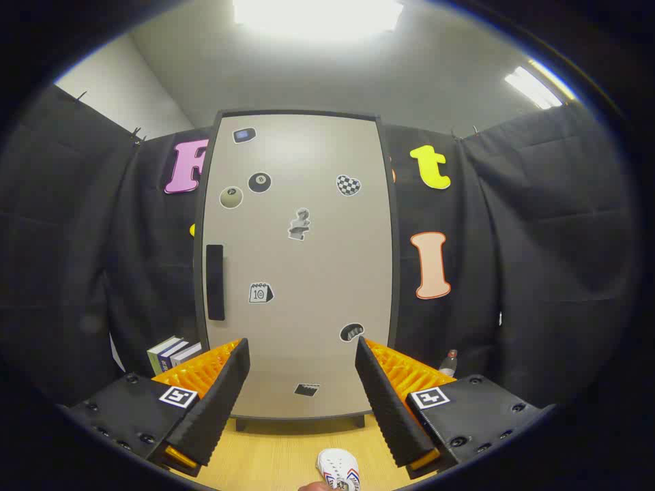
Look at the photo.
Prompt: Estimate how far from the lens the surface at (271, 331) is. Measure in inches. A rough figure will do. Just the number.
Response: 14

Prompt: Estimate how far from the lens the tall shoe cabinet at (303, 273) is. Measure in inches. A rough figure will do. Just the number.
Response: 15

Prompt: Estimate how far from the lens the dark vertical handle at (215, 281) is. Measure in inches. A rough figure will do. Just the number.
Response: 13

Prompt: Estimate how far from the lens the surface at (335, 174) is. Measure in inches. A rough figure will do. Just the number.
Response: 16

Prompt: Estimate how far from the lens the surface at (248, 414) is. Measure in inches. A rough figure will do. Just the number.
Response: 13

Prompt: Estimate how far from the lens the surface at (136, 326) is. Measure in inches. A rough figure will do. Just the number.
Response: 26

